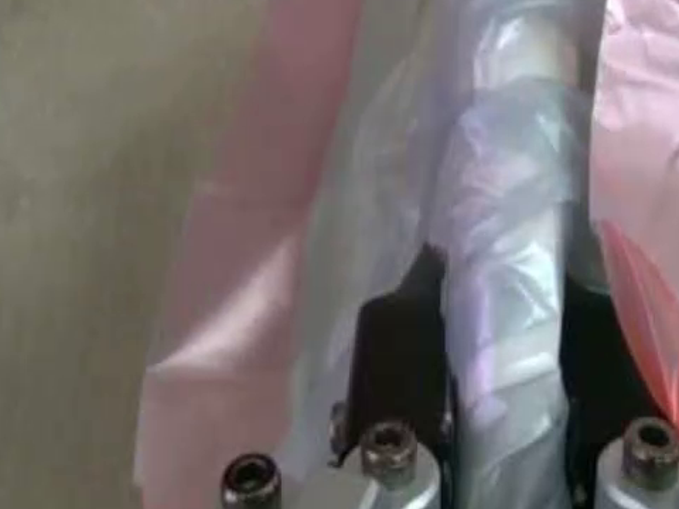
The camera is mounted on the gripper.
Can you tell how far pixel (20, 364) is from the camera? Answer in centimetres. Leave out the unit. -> 34.8
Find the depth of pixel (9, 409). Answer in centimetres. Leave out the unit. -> 34.3
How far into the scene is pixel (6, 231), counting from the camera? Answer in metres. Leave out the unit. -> 0.362
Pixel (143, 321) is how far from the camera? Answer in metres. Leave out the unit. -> 0.355
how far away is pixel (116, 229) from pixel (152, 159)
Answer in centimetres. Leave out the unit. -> 3.3
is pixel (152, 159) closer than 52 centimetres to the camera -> yes
